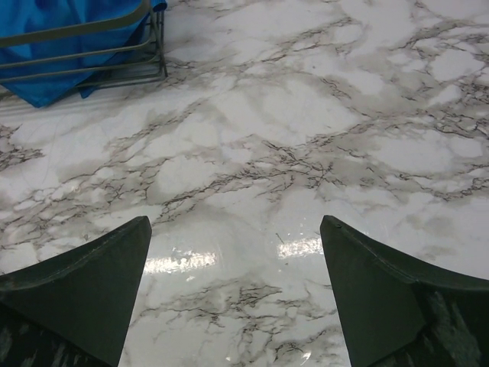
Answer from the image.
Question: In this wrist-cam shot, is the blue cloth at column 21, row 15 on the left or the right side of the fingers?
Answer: Hmm, left.

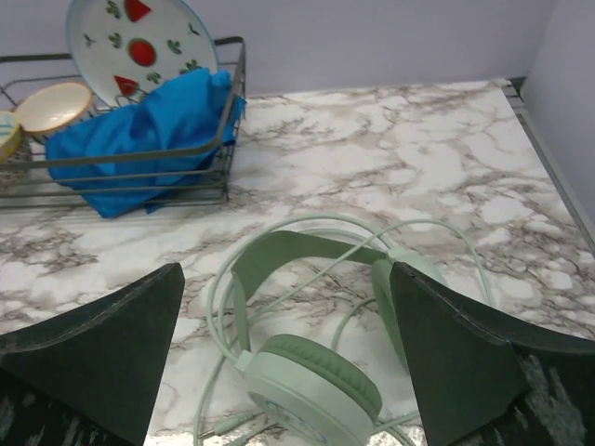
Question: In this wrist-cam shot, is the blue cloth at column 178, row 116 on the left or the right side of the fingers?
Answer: Hmm, left.

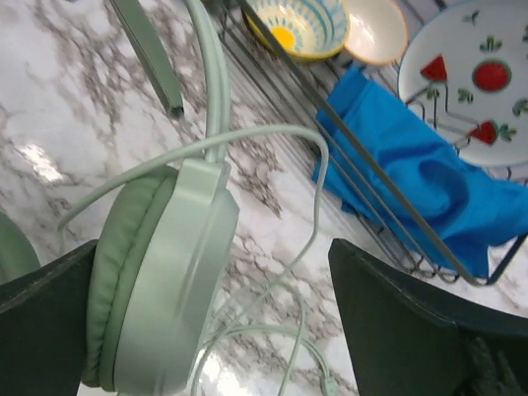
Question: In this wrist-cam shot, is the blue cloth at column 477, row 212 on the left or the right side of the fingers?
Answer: Hmm, right.

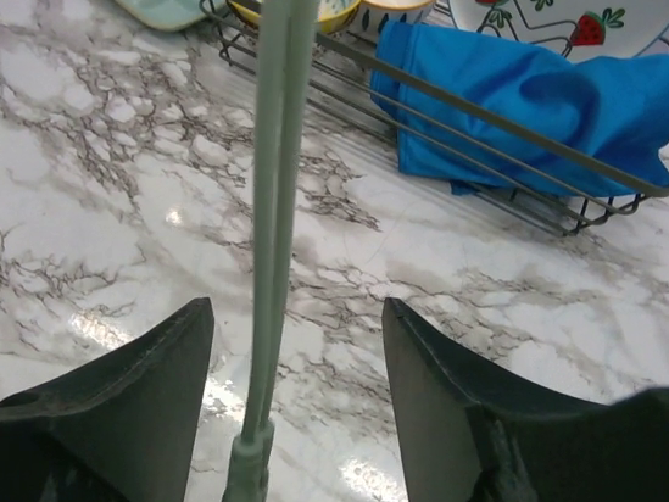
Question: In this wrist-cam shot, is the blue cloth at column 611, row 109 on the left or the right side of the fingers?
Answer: Hmm, right.

